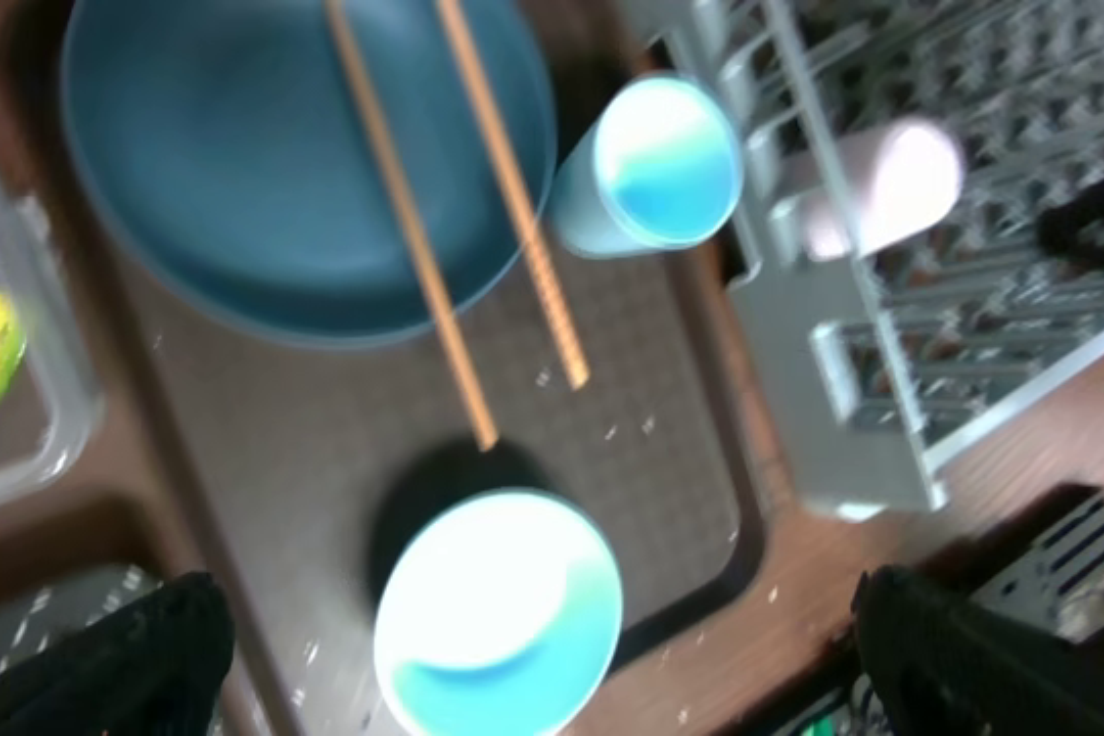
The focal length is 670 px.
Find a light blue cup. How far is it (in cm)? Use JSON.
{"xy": [649, 180], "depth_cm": 35.2}
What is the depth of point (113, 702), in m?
0.071
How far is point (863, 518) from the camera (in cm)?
41.4
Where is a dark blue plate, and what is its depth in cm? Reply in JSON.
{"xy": [209, 111], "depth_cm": 30.8}
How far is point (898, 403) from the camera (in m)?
0.343
